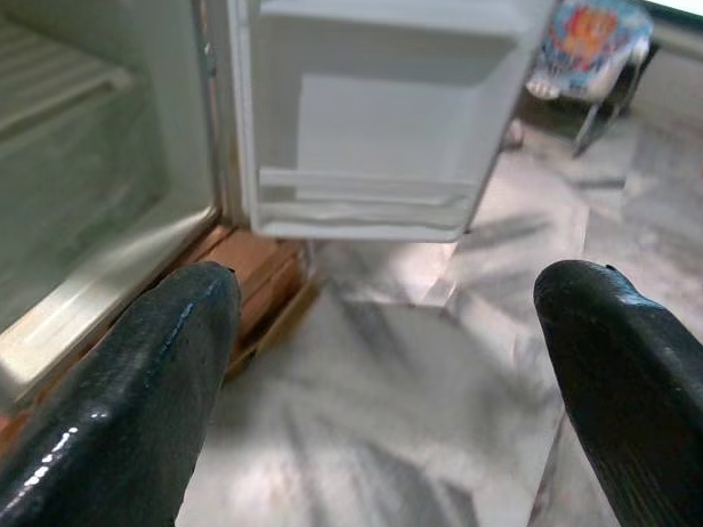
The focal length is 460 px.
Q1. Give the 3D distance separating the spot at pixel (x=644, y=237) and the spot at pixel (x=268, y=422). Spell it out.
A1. one hundred eighteen centimetres

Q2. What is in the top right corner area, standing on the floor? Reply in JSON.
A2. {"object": "seat with a colourful patterned cover"}

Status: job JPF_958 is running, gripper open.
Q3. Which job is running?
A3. The running job is JPF_958.

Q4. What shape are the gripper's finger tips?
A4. Rounded

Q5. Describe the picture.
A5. Two dark gripper fingers are held over a grey marble-like floor beside an open fridge, with a colourful seat in the background.

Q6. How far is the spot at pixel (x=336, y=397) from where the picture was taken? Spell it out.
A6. eighty-nine centimetres

